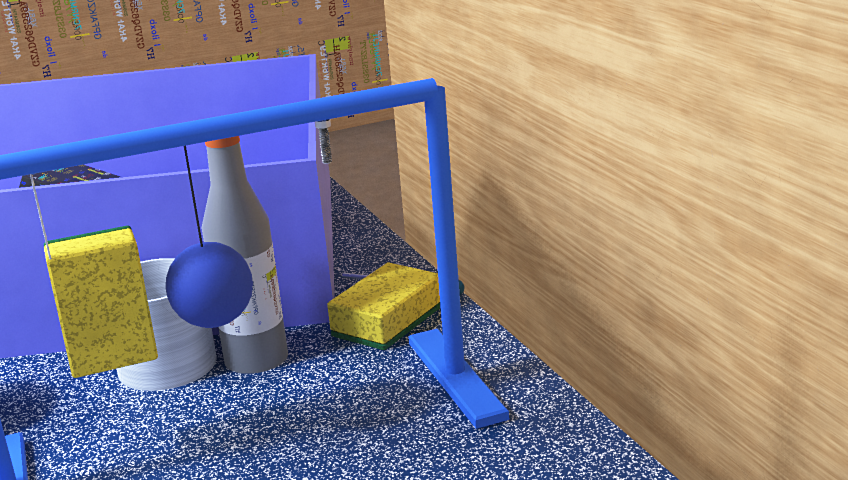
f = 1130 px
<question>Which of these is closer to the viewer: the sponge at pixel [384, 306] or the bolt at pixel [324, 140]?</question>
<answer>the bolt</answer>
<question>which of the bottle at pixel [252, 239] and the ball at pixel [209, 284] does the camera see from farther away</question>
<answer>the bottle</answer>
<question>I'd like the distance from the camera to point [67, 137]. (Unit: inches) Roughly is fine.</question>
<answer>56 in</answer>
